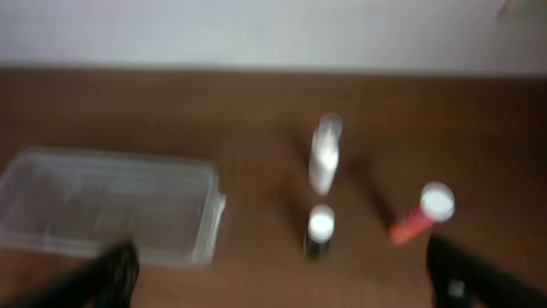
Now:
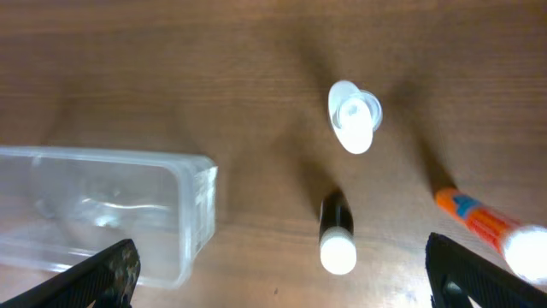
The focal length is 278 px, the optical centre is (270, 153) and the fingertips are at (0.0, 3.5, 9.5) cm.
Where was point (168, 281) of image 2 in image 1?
[182, 259]
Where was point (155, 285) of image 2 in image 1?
[167, 264]
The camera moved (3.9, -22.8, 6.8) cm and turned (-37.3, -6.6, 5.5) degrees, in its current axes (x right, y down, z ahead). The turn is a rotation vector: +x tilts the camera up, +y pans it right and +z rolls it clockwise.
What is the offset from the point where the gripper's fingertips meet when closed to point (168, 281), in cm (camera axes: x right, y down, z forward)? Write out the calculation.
Same point in image 1: (182, 259)
Lens distortion: small
Corrected for the turn = (182, 259) rotated by (37.3, 6.6, -5.5) degrees = (221, 77)
Disparity in y = 77 - 281 = -204 px
Pixels from centre = 77 - 153 = -76 px
Depth = (focal length * move down - pixels from centre * move ahead) / disparity = (278 * (-22.8) - (-76) * 6.8) / (-204) = (-6338.4 - (-516.8)) / (-204) = -5821.6 / (-204) = 28.5 cm
Right of the camera ≈ -10.6 cm
Down from the camera ≈ 13.3 cm
From the fingertips = (right, down, depth) - fingertips = (-10.6, 13.3, 28.5) - (0.0, 3.5, 9.5) = (-10.6, 9.8, 19.0) cm
Between the fingers? no
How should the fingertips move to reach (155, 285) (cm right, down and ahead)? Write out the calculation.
Same point in image 1: (167, 264)
Lens distortion: small
Corrected for the turn = (167, 264) rotated by (37.3, 6.6, -5.5) degrees = (208, 83)
Disparity in y = 83 - 285 = -202 px
Pixels from centre = 83 - 153 = -70 px
Depth = (focal length * move down - pixels from centre * move ahead) / disparity = (278 * (-22.8) - (-70) * 6.8) / (-202) = (-6338.4 - (-476)) / (-202) = -5862.4 / (-202) = 29.0 cm
Right of the camera ≈ -12.1 cm
Down from the camera ≈ 13.9 cm
From the fingertips = (right, down, depth) - fingertips = (-12.1, 13.9, 29.0) - (0.0, 3.5, 9.5) = (-12.1, 10.4, 19.5) cm
Between the fingers? no
